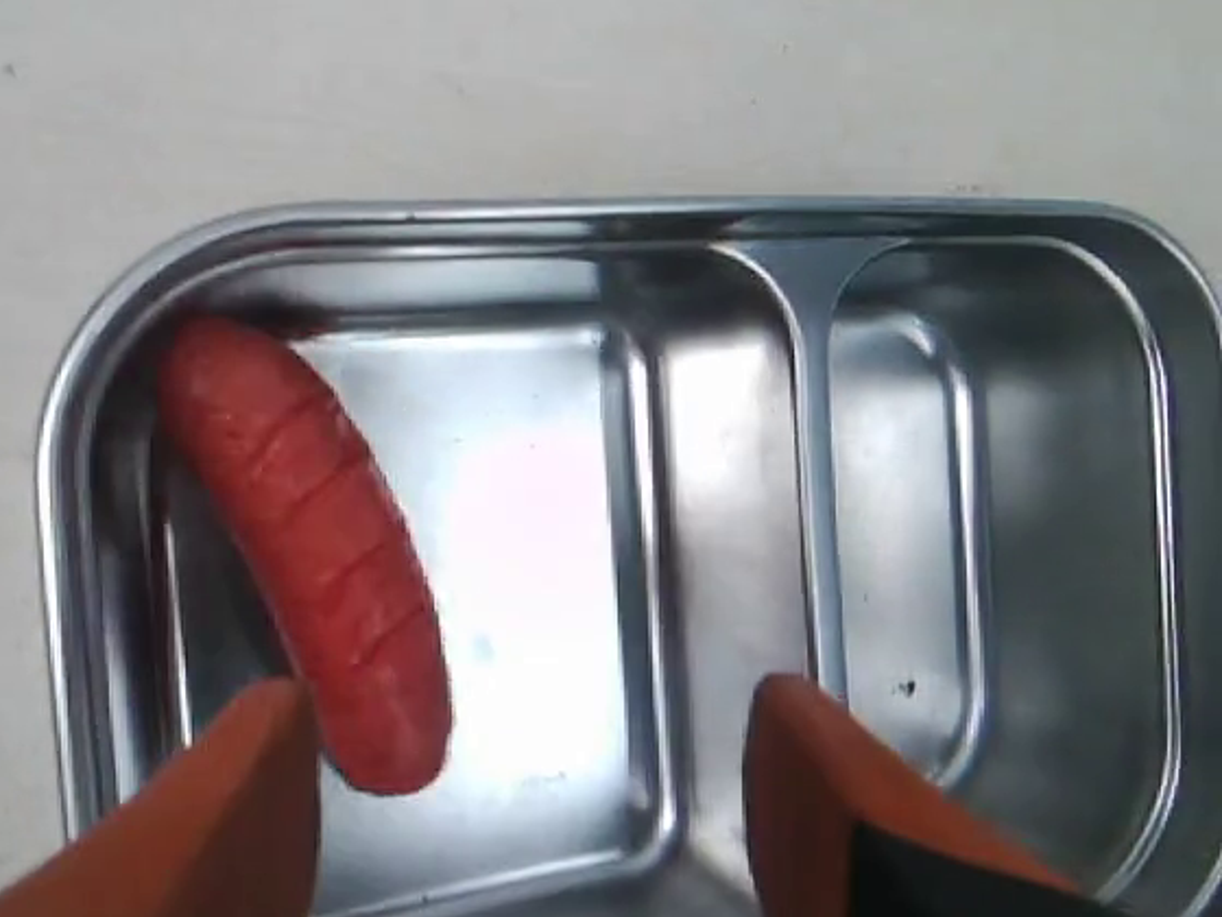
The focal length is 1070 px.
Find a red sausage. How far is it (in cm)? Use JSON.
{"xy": [269, 437], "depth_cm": 18.1}
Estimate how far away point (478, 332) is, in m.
0.22
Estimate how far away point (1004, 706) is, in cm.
26.9
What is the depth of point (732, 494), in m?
0.22
